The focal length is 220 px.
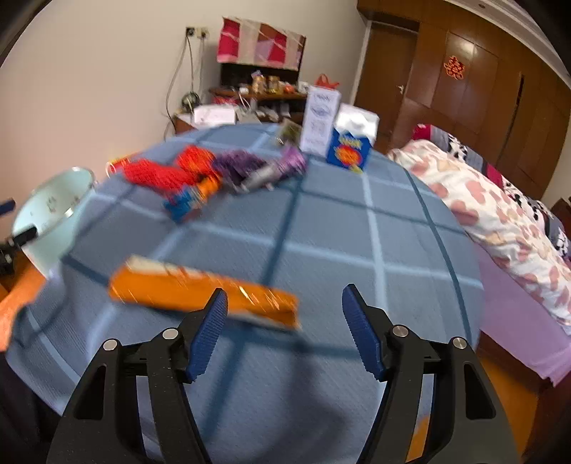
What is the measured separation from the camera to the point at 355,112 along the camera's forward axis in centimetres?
33.2

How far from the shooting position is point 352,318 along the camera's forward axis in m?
0.097

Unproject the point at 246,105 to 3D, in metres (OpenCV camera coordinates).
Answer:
(-0.233, -0.844, 1.256)

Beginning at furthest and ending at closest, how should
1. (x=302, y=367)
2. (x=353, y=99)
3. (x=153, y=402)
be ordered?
1. (x=353, y=99)
2. (x=302, y=367)
3. (x=153, y=402)

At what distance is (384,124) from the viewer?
3178 mm

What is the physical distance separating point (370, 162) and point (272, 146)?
20.3cm

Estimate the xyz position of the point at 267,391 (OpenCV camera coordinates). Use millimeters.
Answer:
(-9, 97, 111)

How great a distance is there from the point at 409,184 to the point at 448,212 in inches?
3.71

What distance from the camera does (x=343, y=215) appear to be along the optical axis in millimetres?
271

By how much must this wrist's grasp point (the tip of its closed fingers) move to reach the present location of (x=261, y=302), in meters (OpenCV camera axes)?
(-0.016, 0.012, 0.022)

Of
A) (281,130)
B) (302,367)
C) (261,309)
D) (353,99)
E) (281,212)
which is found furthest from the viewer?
(353,99)

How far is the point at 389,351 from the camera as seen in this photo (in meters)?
0.066

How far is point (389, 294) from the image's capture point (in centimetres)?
18.6

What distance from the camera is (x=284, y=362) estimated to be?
0.420ft

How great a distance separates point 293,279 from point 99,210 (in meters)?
0.249

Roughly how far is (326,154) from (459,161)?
1.271 meters

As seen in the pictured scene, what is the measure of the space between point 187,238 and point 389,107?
13.022ft

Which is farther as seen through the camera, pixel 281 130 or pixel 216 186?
pixel 281 130

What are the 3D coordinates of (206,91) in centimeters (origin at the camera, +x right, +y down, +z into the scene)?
(-56.2, -106.3, 132.2)

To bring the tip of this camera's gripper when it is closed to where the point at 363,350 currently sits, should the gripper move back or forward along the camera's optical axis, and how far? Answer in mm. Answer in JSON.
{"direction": "back", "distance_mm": 51}

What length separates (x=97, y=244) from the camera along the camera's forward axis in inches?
6.62

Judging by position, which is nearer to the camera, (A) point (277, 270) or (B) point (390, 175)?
(A) point (277, 270)

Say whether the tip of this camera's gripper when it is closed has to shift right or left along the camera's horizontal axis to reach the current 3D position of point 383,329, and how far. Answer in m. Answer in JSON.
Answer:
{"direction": "right", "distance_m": 0.039}

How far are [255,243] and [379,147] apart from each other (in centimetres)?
313.6

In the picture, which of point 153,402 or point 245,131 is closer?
point 153,402

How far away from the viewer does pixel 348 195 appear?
30.9cm

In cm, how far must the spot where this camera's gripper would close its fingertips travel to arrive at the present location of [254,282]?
5.9
